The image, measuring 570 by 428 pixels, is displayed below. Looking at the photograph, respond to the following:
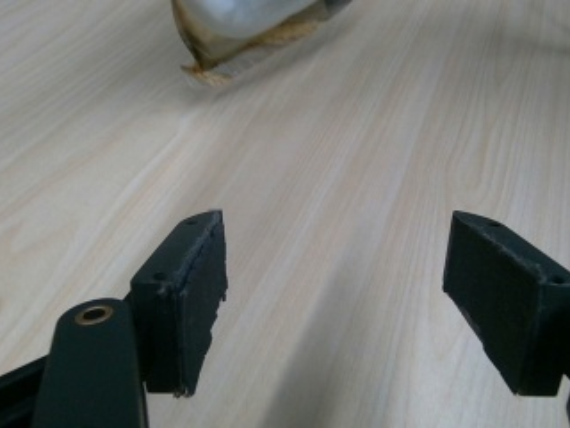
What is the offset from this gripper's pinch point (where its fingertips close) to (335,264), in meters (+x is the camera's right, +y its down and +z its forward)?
(0.008, 0.015, 0.060)

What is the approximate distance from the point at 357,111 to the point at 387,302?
122 mm

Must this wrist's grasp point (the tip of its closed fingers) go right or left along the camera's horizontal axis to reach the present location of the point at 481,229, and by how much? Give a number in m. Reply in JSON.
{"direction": "right", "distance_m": 0.031}

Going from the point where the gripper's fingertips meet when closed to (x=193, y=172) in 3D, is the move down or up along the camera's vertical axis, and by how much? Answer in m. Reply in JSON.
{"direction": "up", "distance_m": 0.029}

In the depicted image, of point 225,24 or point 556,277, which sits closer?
point 556,277

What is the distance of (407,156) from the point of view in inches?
8.42

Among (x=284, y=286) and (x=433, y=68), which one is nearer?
(x=284, y=286)

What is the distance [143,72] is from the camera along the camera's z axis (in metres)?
0.248

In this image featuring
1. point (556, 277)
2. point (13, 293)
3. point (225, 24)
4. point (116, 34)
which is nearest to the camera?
point (556, 277)

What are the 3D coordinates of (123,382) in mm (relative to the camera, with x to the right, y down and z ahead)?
(-22, 23, 53)

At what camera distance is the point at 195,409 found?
0.139 meters

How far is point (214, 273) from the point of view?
93 mm

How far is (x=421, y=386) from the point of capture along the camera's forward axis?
0.145m

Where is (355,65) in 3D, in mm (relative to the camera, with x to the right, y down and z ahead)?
(48, -101, 261)

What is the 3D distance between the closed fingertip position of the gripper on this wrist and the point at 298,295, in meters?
0.059

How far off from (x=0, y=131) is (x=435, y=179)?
0.235 m

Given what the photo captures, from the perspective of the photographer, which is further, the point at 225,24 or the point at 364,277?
the point at 225,24

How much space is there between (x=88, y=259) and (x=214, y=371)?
0.075 metres

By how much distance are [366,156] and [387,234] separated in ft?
0.167

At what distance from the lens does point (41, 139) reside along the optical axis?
21.1cm

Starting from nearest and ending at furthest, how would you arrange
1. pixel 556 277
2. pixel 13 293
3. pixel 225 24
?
1. pixel 556 277
2. pixel 13 293
3. pixel 225 24

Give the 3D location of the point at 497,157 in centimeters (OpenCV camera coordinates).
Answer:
(12.2, -3.2, 21.5)

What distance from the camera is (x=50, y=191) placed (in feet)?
0.628

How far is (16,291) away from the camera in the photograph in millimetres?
162

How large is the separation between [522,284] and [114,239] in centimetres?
16.2

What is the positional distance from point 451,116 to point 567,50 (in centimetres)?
13.9

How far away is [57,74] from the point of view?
0.798 ft
